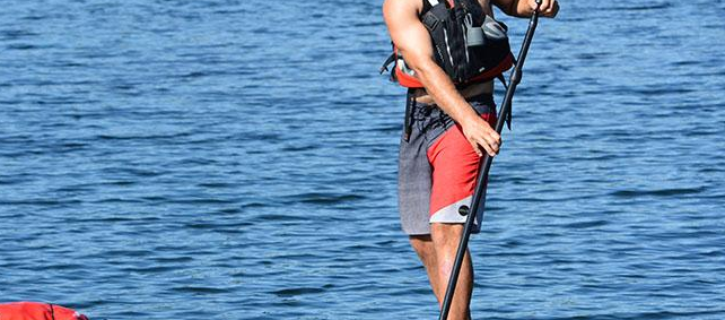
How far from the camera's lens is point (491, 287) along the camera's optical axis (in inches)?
916

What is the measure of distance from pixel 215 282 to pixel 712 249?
3.70 m

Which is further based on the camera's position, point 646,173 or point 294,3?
point 294,3

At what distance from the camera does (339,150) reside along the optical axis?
109 ft

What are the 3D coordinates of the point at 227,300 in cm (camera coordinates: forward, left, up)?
(2275, 85, -89)

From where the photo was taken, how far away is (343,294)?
75.1ft

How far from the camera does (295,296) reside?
22.8m

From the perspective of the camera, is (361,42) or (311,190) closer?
(311,190)

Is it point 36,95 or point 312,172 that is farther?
point 36,95

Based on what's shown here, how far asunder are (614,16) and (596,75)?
388 inches

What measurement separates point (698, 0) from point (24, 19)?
408 inches

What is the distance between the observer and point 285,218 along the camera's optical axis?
90.7ft

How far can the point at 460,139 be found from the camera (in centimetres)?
1612

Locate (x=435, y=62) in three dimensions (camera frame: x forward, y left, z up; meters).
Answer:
(15.83, -0.32, 0.43)

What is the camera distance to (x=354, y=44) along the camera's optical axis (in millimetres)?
47311

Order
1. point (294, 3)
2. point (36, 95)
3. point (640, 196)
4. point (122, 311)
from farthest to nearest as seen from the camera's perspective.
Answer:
point (294, 3) → point (36, 95) → point (640, 196) → point (122, 311)

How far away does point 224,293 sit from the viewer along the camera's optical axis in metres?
23.1

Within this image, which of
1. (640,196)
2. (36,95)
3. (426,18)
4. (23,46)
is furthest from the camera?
(23,46)

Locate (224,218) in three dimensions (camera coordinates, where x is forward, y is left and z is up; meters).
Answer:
(27.75, 1.07, -0.45)

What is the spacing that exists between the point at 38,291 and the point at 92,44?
24.3 m

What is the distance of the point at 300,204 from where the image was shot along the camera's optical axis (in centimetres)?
2877

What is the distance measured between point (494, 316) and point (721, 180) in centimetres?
854

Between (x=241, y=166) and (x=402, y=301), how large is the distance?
9.49 meters
